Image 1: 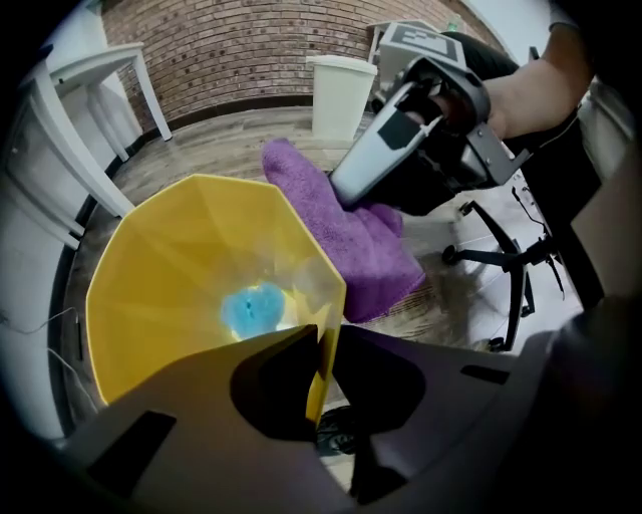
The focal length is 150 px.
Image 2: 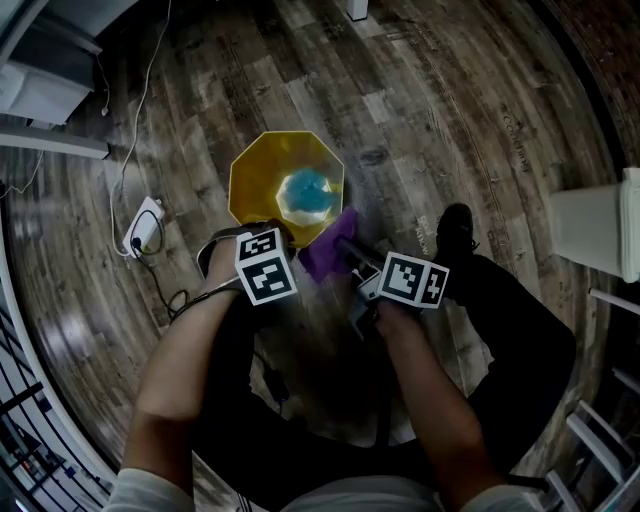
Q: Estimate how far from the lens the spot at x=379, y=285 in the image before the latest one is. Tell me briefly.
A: About 96 mm.
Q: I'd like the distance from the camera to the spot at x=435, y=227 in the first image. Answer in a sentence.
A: I'd estimate 522 mm.
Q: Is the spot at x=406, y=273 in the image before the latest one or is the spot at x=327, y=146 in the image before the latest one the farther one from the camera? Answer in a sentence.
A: My answer is the spot at x=327, y=146 in the image before the latest one.
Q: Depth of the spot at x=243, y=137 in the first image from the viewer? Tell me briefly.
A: Roughly 668 mm.
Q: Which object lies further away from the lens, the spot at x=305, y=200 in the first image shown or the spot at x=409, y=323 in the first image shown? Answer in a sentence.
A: The farther one is the spot at x=409, y=323 in the first image shown.
